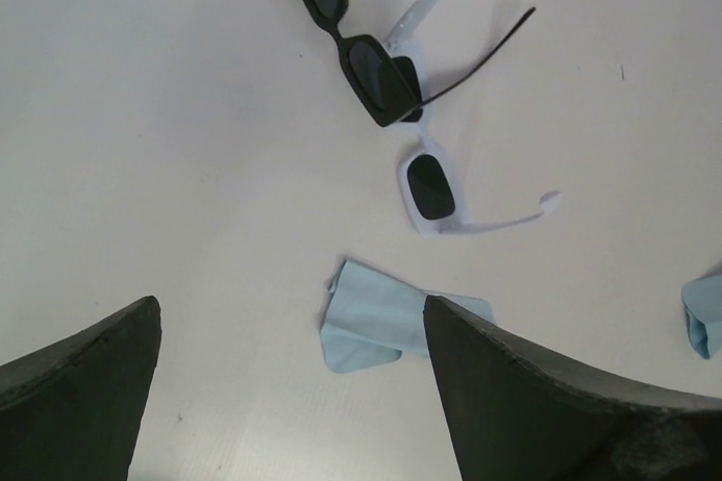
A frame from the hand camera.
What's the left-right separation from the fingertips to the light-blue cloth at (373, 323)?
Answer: 57 millimetres to the right
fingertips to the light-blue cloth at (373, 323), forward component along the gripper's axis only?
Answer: 85 millimetres
